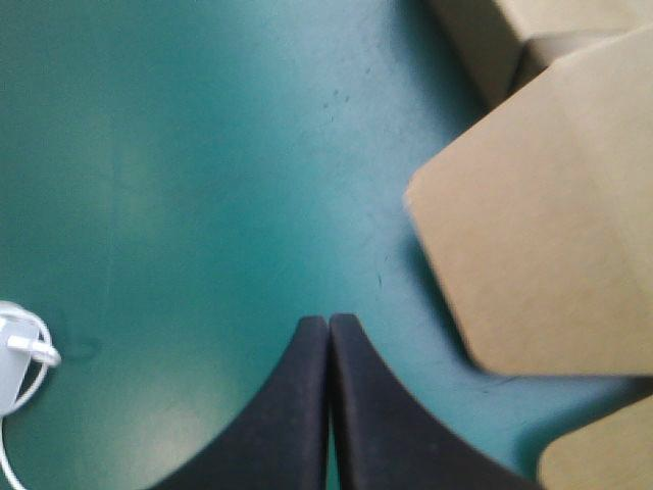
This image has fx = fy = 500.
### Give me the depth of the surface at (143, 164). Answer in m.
About 0.361 meters

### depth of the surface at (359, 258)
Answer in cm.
About 32.1 centimeters

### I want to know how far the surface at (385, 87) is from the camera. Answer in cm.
About 35.6 centimeters

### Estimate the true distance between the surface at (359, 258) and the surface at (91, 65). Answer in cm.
About 25.7 centimeters

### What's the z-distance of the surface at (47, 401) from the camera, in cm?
About 31.9 centimeters

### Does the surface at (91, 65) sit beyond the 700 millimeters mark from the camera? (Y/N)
N

